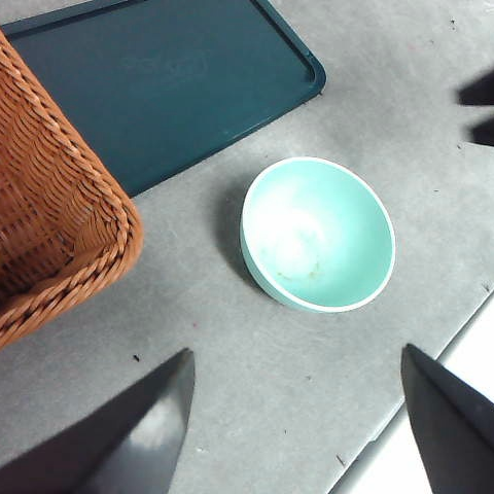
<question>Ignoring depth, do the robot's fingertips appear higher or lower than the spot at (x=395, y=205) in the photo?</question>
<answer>Lower.</answer>
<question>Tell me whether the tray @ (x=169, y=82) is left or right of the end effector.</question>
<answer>Left.</answer>
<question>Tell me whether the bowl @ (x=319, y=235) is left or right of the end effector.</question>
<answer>Right.</answer>
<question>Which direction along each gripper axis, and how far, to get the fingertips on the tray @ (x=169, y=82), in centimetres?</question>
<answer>Left by 11.1 centimetres / up by 6.3 centimetres / forward by 31.4 centimetres.</answer>
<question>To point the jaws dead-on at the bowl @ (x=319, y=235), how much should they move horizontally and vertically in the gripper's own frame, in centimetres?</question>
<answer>Right by 1.6 centimetres / down by 6.0 centimetres.</answer>
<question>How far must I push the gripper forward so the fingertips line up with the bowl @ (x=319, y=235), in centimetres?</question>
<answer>27.5 centimetres.</answer>
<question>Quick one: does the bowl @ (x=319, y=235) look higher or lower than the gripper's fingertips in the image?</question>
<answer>Higher.</answer>
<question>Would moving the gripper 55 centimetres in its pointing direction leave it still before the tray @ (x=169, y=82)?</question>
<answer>No.</answer>
